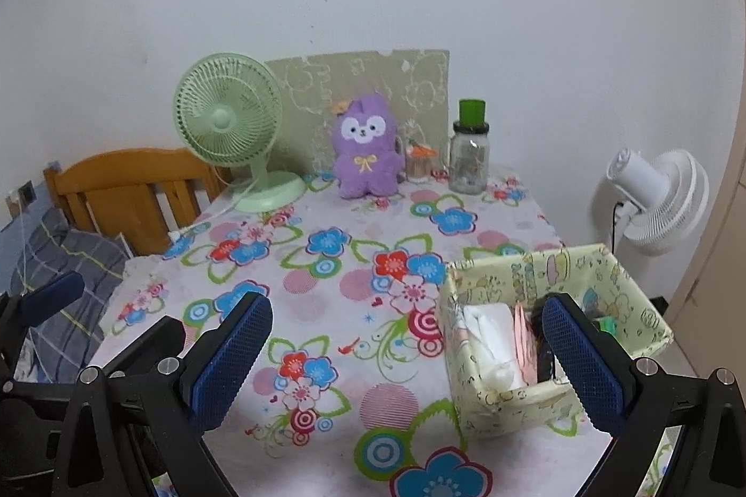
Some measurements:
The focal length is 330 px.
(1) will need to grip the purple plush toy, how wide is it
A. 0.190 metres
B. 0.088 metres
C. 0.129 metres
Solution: C. 0.129 metres
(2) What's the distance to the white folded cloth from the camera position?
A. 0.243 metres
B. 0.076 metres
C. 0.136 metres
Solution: A. 0.243 metres
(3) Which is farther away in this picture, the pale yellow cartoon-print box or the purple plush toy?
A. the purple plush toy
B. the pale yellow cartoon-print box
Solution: A. the purple plush toy
